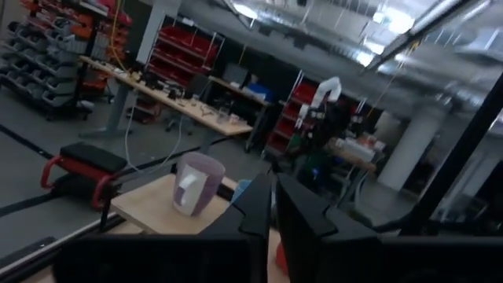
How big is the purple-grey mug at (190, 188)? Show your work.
Physical size ≈ 12.2 cm
Edges: (179, 212), (207, 155)
Apparent size = √((207 − 179)² + (212 − 155)²) = 64 px
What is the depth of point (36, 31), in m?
3.047
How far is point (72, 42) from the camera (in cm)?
298.6
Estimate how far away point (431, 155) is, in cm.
415.0
